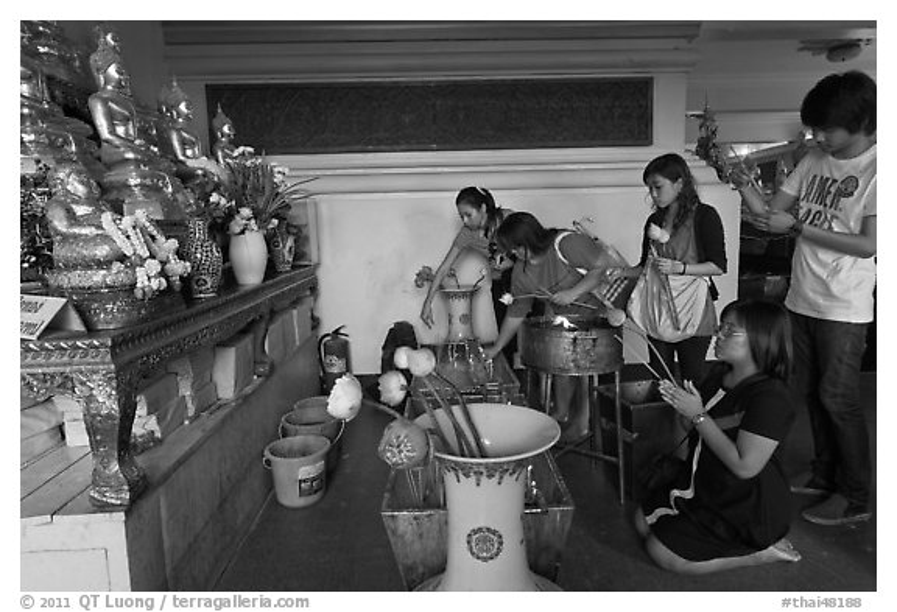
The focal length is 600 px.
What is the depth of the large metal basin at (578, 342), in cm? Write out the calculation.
Endpoints: (519, 347), (622, 347)
True span ~ 39.4 cm
Span in pixels = 622 - 519 = 103 px
Distance = focal length * true span / span in pixels = 600 * 39.4 / 103 = 229.5 cm
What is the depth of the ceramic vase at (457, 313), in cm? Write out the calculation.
Endpoints: (457, 285), (457, 342)
True span ~ 31.7 cm
Span in pixels = 342 - 285 = 57 px
Distance = focal length * true span / span in pixels = 600 * 31.7 / 57 = 333.7 cm
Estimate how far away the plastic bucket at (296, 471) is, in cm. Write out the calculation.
Endpoints: (296, 435), (296, 508)
True span ~ 28.7 cm
Span in pixels = 508 - 435 = 73 px
Distance = focal length * true span / span in pixels = 600 * 28.7 / 73 = 235.9 cm
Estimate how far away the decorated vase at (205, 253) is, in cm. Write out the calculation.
Endpoints: (194, 217), (211, 296)
True span ~ 28.8 cm
Span in pixels = sqrt((211 - 194)**2 + (296 - 217)**2) = 81 px
Distance = focal length * true span / span in pixels = 600 * 28.8 / 81 = 213.3 cm
